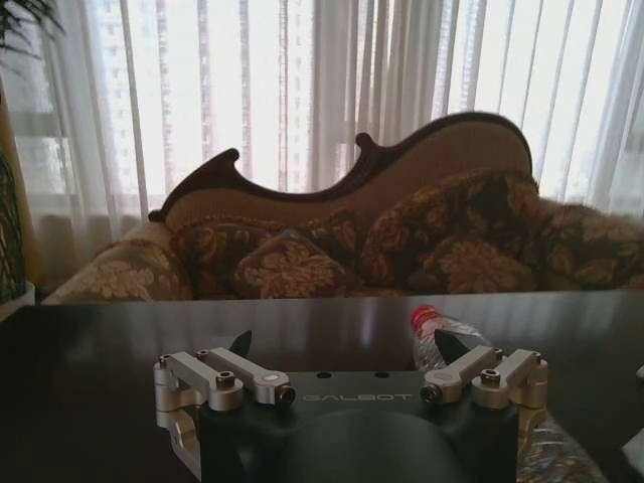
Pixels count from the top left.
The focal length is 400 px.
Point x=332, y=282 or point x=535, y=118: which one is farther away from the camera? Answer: point x=535, y=118
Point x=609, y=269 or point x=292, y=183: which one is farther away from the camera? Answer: point x=292, y=183
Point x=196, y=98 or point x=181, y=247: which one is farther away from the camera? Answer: point x=196, y=98
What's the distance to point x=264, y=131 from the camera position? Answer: 2.16 m
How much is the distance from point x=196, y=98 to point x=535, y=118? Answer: 1.96 m
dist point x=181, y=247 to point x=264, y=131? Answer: 1.00 m
